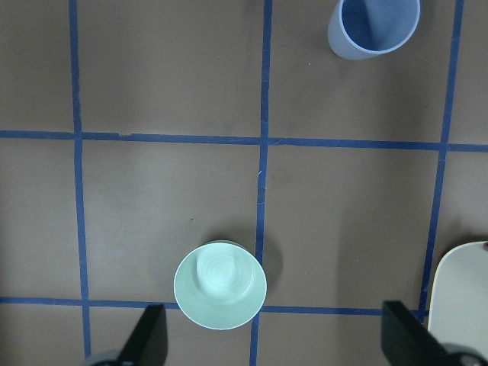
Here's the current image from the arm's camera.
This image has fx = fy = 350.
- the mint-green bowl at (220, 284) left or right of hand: Left
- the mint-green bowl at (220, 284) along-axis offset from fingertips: 12.7 in
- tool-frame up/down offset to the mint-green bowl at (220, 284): Down 4.6 in
